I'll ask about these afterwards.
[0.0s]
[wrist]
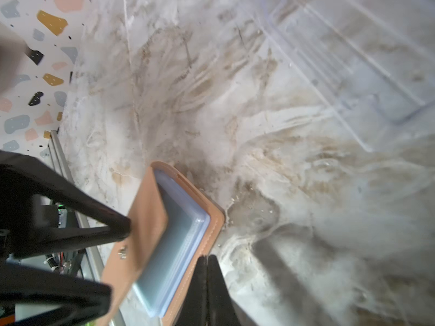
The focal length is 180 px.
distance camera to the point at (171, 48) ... 186 millimetres
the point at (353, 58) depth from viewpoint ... 93 millimetres
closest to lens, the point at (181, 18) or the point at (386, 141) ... the point at (386, 141)
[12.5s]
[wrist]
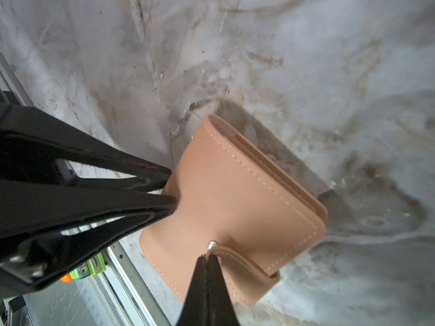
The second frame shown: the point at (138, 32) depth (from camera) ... 126 millimetres
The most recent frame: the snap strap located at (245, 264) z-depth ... 90 millimetres
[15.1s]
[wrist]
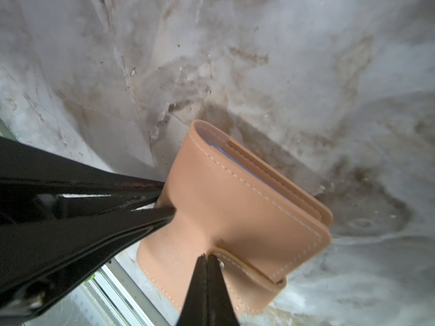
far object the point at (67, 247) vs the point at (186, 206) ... the point at (186, 206)
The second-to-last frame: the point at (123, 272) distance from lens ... 188 millimetres
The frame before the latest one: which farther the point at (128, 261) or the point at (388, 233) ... the point at (128, 261)
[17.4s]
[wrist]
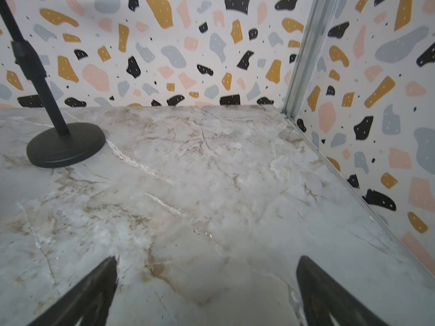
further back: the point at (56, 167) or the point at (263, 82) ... the point at (263, 82)
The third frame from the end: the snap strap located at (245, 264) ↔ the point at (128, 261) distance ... 154 millimetres
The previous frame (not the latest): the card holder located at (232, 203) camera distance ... 83 millimetres
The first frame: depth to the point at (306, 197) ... 99 millimetres
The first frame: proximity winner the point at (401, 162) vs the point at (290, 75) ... the point at (401, 162)
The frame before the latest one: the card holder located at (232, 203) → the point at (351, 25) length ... 76 millimetres
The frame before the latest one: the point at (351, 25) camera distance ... 67 millimetres
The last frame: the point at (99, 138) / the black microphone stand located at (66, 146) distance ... 49 millimetres
